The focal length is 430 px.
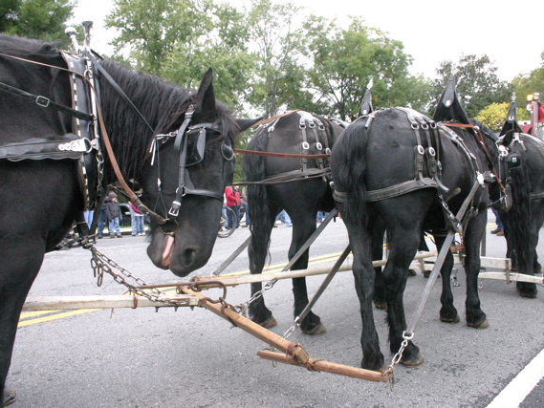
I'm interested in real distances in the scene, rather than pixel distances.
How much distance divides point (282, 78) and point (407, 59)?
34.0 feet

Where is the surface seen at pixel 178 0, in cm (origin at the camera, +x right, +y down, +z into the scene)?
(-556, -1208, 2549)

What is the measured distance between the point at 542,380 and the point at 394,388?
1.11 metres

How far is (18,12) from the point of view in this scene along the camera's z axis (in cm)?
1640

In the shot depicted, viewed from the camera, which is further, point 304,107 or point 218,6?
point 304,107

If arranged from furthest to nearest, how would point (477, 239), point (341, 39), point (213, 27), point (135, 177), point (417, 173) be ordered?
1. point (341, 39)
2. point (213, 27)
3. point (477, 239)
4. point (417, 173)
5. point (135, 177)

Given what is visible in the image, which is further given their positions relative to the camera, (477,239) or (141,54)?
(141,54)

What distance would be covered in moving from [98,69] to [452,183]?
9.73ft

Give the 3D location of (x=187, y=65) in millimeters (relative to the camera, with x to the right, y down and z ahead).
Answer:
(-4209, -6929, 21492)

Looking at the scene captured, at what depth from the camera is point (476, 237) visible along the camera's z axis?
439 centimetres

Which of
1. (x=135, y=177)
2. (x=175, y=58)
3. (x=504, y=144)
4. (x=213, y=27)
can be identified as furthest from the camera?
(x=213, y=27)

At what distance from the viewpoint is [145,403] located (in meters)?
2.87

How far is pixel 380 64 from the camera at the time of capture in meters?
35.5

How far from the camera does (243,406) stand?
2859 mm

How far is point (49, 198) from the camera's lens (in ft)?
6.26

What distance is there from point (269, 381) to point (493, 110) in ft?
112

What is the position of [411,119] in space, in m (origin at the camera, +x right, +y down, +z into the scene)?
(1.13, -0.68, 3.52)

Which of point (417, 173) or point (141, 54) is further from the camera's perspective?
point (141, 54)

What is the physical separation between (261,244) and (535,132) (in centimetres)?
1074

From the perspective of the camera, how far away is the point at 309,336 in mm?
4216

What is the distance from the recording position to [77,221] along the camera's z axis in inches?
88.4

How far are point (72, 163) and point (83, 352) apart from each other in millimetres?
2372

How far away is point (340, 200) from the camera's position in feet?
11.7
